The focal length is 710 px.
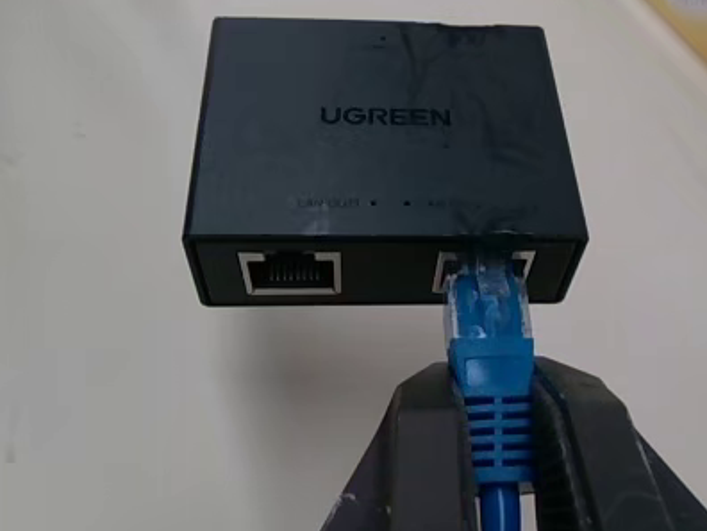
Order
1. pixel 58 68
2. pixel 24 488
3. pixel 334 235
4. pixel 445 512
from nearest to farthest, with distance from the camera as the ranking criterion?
pixel 445 512
pixel 334 235
pixel 24 488
pixel 58 68

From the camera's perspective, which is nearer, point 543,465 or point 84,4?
point 543,465

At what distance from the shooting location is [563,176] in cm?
10.5

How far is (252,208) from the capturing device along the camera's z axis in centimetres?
9.9

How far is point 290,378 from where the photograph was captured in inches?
5.82

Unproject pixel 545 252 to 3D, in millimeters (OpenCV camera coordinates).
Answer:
(28, -2, 102)

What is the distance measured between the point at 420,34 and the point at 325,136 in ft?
0.091

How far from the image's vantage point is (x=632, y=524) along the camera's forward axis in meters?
0.061

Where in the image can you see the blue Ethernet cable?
(493, 360)

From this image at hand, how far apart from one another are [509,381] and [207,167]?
5.1 centimetres

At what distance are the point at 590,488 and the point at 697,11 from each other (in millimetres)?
296

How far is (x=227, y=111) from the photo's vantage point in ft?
0.354

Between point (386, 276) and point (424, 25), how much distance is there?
45 mm

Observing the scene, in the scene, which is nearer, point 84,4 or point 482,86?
point 482,86

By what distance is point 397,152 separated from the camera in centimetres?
10.5

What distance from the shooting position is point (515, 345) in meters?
0.094

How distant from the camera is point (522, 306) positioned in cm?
9.8

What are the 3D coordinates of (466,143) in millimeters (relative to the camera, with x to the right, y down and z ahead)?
(17, -18, 107)
